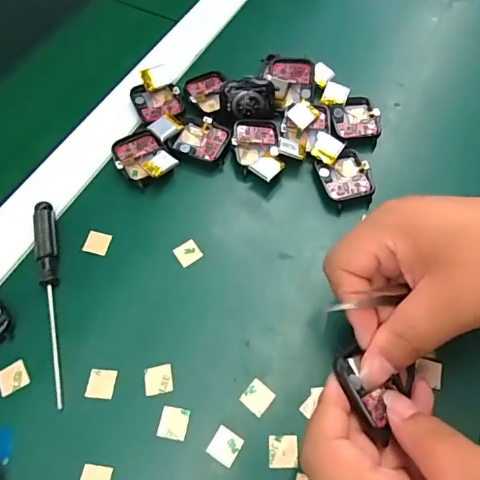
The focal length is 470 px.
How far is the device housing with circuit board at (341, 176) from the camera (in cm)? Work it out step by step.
Edge pixels: (345, 149), (365, 197)
Real span across the view: about 3.9 cm
Span in the image = sqrt((365 - 345)^2 + (197 - 149)^2) = 52 px
Depth = focal length * real span / span in the image = 470 * 3.9 / 52 = 35.2 cm
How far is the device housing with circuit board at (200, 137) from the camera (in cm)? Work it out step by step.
Edge pixels: (182, 129), (222, 156)
Real span across the view: about 3.8 cm
Span in the image = sqrt((222 - 182)^2 + (156 - 129)^2) = 48 px
Depth = focal length * real span / span in the image = 470 * 3.8 / 48 = 37.2 cm
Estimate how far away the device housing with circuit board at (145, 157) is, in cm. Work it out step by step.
Edge pixels: (123, 137), (159, 178)
Real span across the view: about 4.0 cm
Span in the image = sqrt((159 - 123)^2 + (178 - 137)^2) = 55 px
Depth = focal length * real span / span in the image = 470 * 4.0 / 55 = 34.2 cm
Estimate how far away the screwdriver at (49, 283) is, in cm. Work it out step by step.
Edge pixels: (49, 202), (57, 408)
Real span across the view: about 12.9 cm
Span in the image = sqrt((57 - 49)^2 + (408 - 202)^2) = 206 px
Depth = focal length * real span / span in the image = 470 * 12.9 / 206 = 29.4 cm
